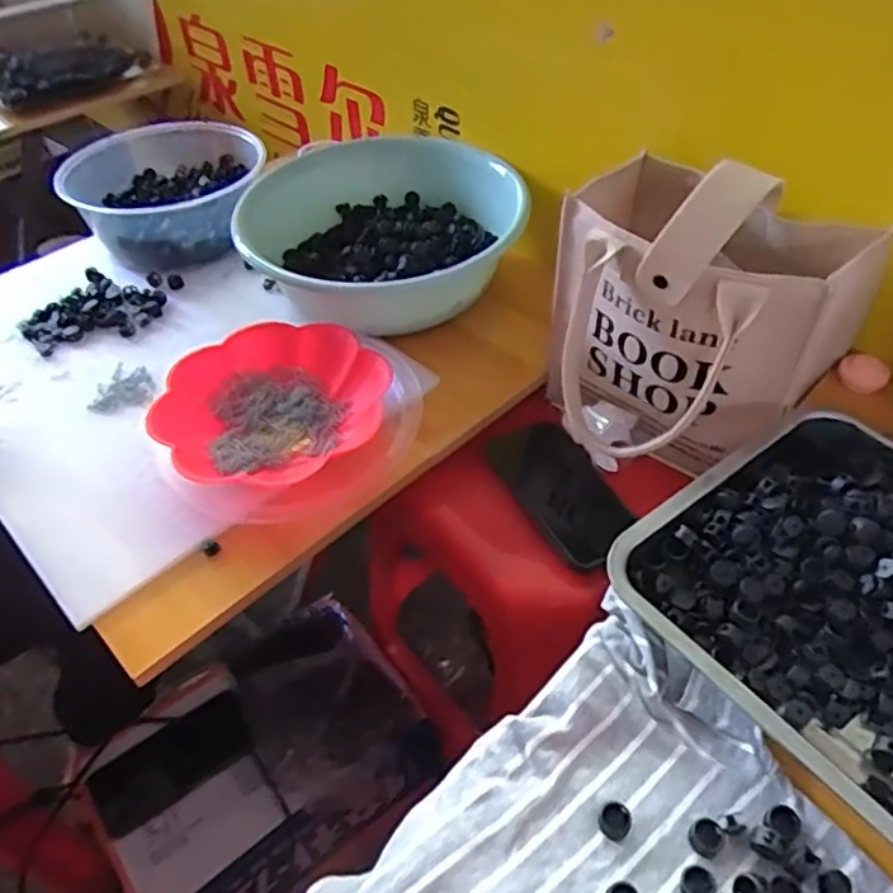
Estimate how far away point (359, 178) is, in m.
0.738
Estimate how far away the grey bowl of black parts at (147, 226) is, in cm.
87.9
